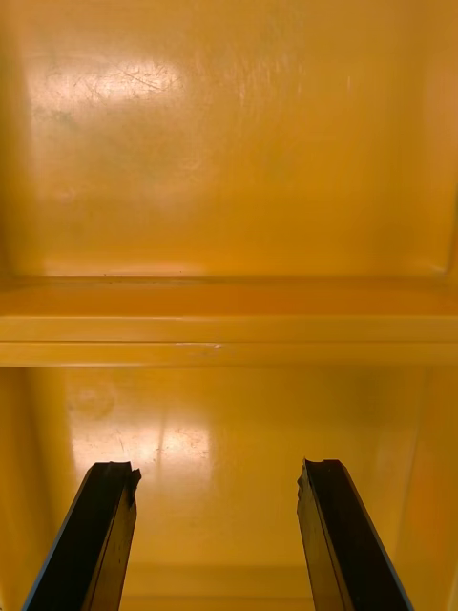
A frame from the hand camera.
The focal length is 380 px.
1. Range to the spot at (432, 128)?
227 millimeters
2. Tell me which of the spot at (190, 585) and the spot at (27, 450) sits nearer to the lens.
The spot at (27, 450)
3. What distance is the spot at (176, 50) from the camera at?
217 millimeters
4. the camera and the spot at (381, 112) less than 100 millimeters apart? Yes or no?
No
